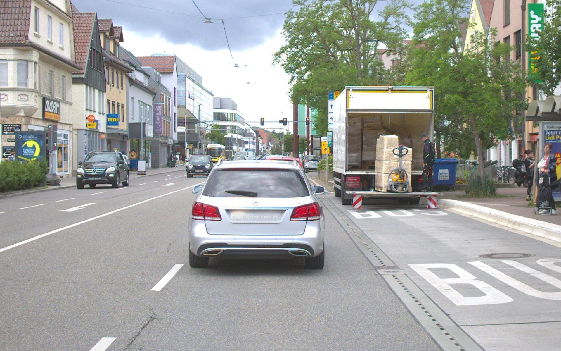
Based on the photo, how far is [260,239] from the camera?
12325 mm

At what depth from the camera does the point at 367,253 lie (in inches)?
634

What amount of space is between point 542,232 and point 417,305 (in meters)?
8.66

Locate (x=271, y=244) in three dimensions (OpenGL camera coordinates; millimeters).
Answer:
(-93, -883, -12274)

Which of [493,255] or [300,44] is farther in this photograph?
[300,44]

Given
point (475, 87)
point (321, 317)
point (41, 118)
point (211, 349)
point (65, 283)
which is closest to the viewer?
point (211, 349)

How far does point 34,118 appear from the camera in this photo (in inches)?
2068

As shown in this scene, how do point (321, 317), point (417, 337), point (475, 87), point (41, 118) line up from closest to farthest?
1. point (417, 337)
2. point (321, 317)
3. point (475, 87)
4. point (41, 118)

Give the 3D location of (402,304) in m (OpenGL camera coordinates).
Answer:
(1.31, -1.39, -10.57)

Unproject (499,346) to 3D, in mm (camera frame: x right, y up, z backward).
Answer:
(1822, -1430, -8273)

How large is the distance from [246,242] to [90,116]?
57.9 m

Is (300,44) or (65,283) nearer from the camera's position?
(65,283)

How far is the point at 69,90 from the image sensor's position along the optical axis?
61.0 m

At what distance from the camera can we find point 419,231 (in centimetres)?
2020

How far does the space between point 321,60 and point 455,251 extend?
63.8 meters

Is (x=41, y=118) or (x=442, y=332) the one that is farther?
(x=41, y=118)

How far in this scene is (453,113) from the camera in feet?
117

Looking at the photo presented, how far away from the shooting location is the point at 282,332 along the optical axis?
8.90 meters

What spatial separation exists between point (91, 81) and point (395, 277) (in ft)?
190

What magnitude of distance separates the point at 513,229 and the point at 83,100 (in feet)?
171

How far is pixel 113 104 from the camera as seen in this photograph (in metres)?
76.8

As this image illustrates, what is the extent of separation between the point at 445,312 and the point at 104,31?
65.0 m

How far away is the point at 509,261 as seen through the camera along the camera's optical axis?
14297mm
